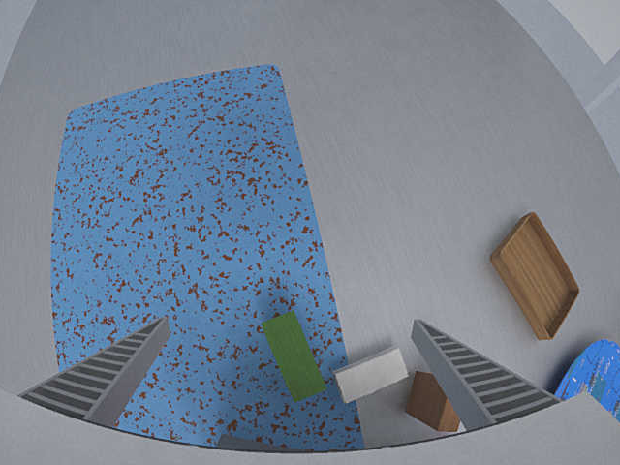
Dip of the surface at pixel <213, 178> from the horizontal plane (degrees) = 0
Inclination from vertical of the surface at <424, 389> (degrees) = 0
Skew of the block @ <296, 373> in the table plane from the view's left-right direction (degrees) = 67
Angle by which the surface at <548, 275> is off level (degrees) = 0
